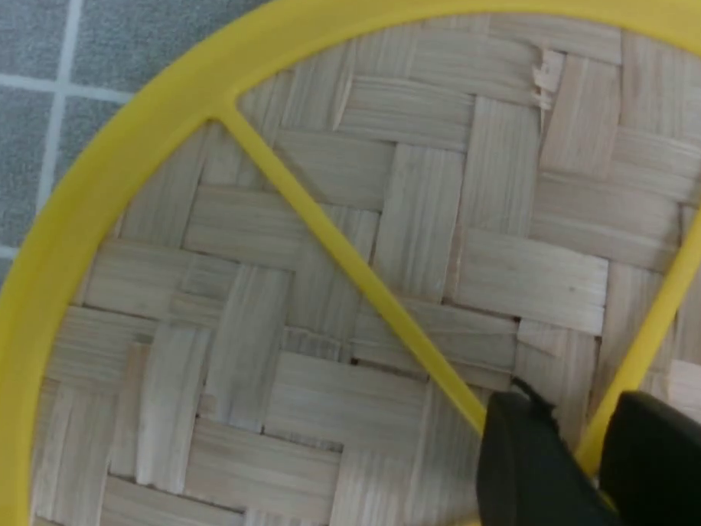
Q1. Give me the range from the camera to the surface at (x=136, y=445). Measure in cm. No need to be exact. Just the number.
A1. 13

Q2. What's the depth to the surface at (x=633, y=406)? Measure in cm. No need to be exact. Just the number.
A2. 11

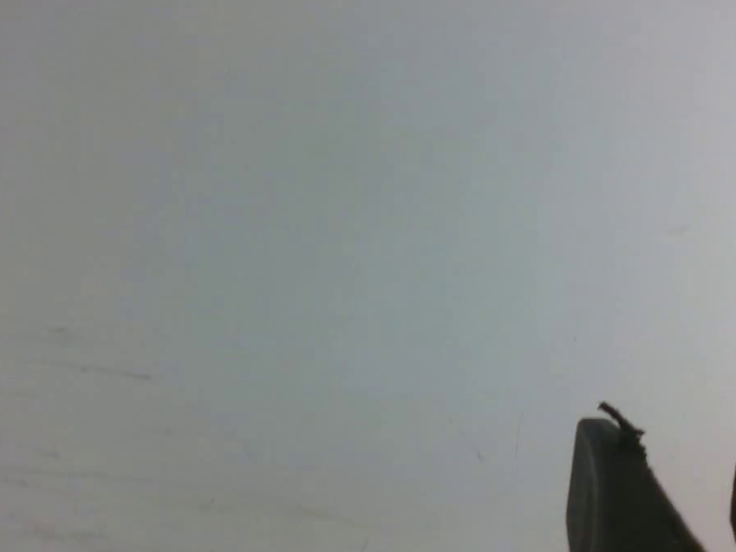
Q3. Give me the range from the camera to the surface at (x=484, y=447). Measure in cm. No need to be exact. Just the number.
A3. 35

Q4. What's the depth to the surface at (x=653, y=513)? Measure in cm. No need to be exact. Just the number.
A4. 9

